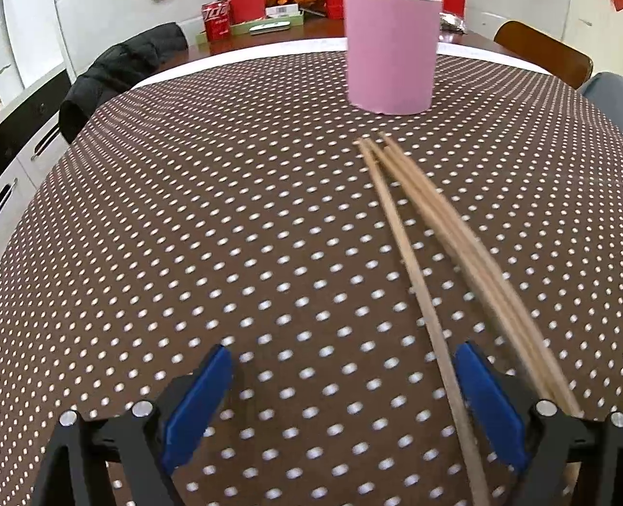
Which sits further from the lens, the spot at pixel column 215, row 369 or the pink cup located at column 390, row 54? Reply in plain English. Ranking the pink cup located at column 390, row 54 and the spot at pixel column 215, row 369 by depth, the farther comes out as the pink cup located at column 390, row 54.
How far is the table located at column 146, row 232 from where the picture was taken? Report lengths in cm. Reply in plain English. Relative to the camera, the table located at column 146, row 232 sits at a depth of 17.2 cm.
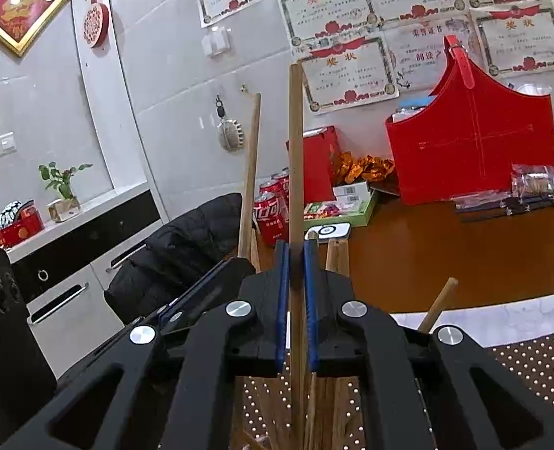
Which sits further from the lens, the red basket located at column 476, row 148 or the spot at pixel column 95, row 37? Reply in plain English. Ranking the spot at pixel column 95, row 37 and the red basket located at column 476, row 148 by depth, the farther comes out as the spot at pixel column 95, row 37.
How far is the brown wooden table located at column 471, row 254 from where the picture was taken? Report lengths in cm. Reply in plain English. Relative to the camera, the brown wooden table located at column 471, row 254 sits at a depth of 43.9 cm.
